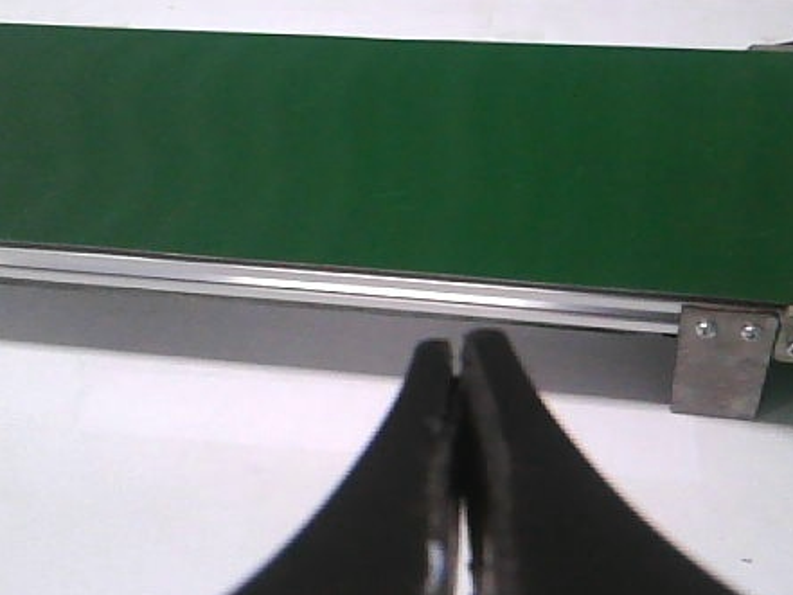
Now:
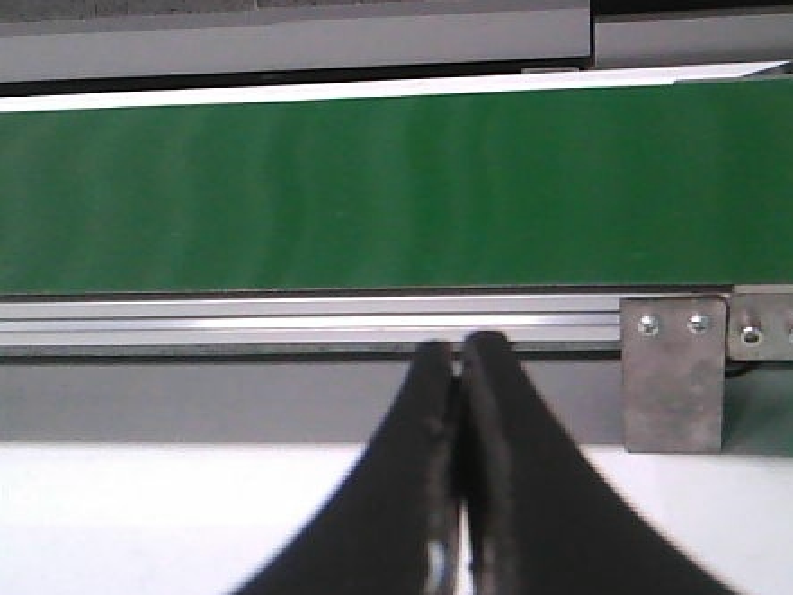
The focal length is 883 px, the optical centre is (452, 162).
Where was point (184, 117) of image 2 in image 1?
[269, 49]
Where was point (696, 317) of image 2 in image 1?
[750, 327]
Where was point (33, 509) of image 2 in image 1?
[157, 421]
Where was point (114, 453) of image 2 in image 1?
[221, 372]
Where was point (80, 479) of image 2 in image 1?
[194, 394]
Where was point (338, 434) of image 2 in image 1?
hidden
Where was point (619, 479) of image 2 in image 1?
[661, 437]
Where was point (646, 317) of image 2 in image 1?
[704, 323]
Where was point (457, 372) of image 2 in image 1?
on the gripper
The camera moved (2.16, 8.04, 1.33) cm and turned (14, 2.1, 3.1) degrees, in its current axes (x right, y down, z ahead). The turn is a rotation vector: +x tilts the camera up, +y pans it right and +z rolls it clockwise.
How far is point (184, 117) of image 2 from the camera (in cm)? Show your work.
Match in image 1: (269, 49)
Lens distortion: small
With the camera's turn undone = (269, 49) rotated by (-14, -2.1, -3.1) degrees = (235, 277)
Shift in y = 277 - 117 = 160 px
Pixels from centre = 277 - 162 = 115 px
Depth = (focal length * move down - pixels from centre * move ahead) / shift = (883 * 8.04 - 115 * 1.33) / 160 = (7099.32 - 152.95) / 160 = 6946.37 / 160 = 43.4 cm
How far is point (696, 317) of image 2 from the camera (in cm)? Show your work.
Match in image 1: (750, 327)
Lens distortion: small
With the camera's turn undone = (750, 327) rotated by (-14, -2.1, -3.1) degrees = (751, 545)
Shift in y = 545 - 317 = 228 px
Pixels from centre = 545 - 162 = 383 px
Depth = (focal length * move down - pixels from centre * move ahead) / shift = (883 * 8.04 - 383 * 1.33) / 228 = (7099.32 - 509.39) / 228 = 6589.93 / 228 = 28.9 cm
